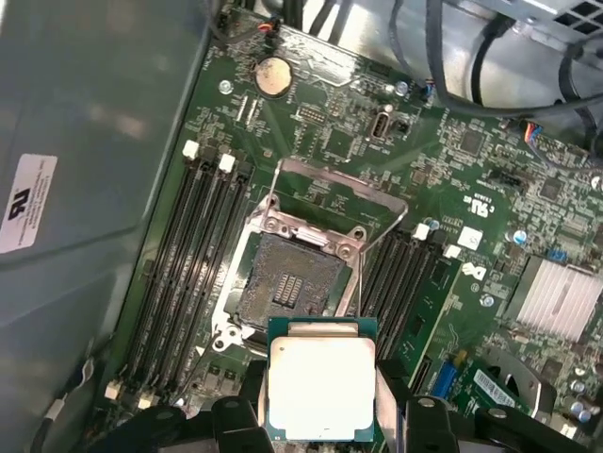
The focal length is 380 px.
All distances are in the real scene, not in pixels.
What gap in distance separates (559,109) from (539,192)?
4.9 cm

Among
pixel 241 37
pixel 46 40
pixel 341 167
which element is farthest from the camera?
pixel 341 167

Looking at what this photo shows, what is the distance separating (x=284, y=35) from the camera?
8.31 inches

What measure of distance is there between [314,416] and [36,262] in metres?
0.117

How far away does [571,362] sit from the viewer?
0.245 m

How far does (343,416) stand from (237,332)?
9.5 cm

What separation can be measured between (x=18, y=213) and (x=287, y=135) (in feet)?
0.470

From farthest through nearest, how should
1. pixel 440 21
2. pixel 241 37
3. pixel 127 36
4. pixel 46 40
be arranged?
pixel 241 37 → pixel 440 21 → pixel 127 36 → pixel 46 40

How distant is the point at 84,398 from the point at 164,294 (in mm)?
79

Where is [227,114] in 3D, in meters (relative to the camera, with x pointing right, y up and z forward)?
(-0.042, 0.068, 0.215)

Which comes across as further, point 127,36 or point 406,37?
point 406,37

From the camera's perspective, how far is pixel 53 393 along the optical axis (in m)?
0.185

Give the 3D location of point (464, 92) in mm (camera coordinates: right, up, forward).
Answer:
(101, 86, 227)

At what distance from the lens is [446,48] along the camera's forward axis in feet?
0.741

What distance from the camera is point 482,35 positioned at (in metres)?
0.226

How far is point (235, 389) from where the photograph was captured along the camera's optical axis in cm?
23.5

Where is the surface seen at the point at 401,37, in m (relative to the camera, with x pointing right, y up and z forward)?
(0.062, 0.119, 0.227)

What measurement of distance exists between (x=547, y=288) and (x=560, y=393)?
0.081 m

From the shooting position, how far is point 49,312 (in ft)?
0.482

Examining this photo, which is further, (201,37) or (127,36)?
(201,37)

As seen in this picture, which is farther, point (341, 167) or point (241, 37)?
point (341, 167)

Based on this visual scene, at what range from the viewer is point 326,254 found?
0.224 meters

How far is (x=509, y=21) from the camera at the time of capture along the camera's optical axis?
0.722 ft
